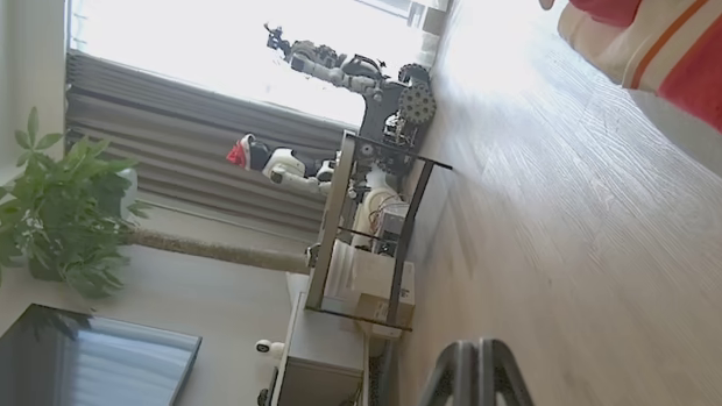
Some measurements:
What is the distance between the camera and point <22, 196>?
366.0 cm, roughly.
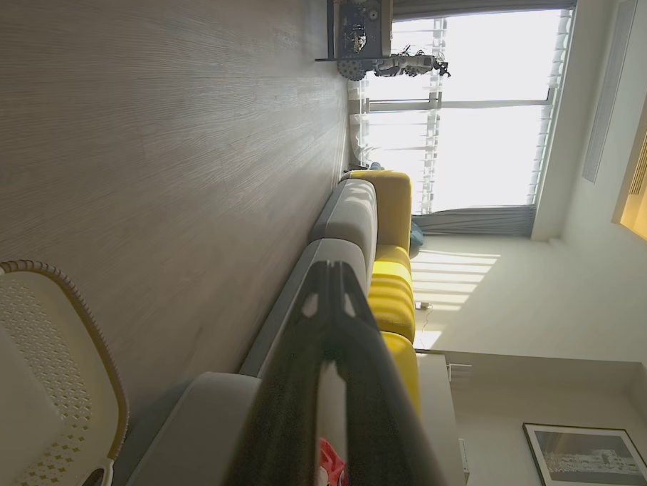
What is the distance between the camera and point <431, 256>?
372.1 cm, roughly.
